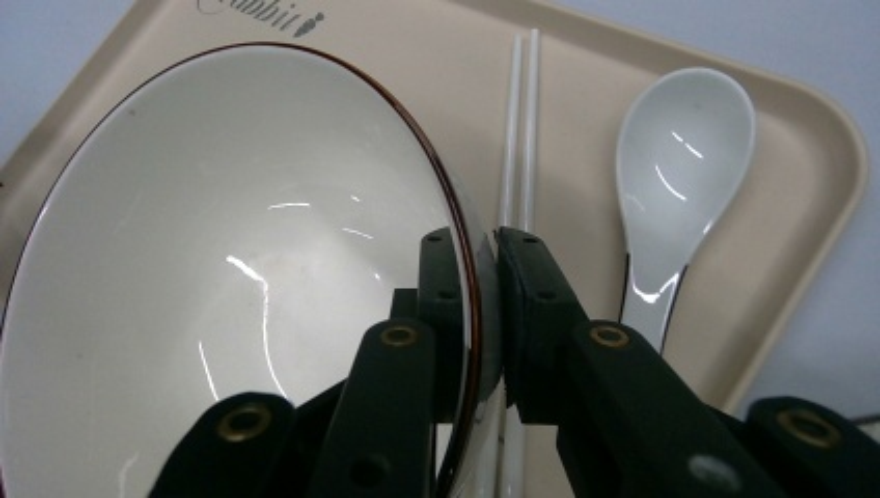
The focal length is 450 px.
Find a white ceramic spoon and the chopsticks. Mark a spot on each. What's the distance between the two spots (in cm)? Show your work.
White ceramic spoon: at (681, 156), depth: about 15.5 cm
Chopsticks: at (530, 133), depth: about 18.8 cm
Offset in the image plane: about 4.9 cm
Depth offset = 18.8 - 15.5 = 3.3 cm
Total distance = sqrt(offset in the image plane^2 + depth offset^2) = sqrt(4.9^2 + 3.3^2) = 5.9 cm
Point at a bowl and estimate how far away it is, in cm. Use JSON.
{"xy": [227, 281], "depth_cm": 17.8}
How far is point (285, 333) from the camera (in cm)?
17.9
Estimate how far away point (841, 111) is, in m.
0.147
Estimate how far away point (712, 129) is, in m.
0.152
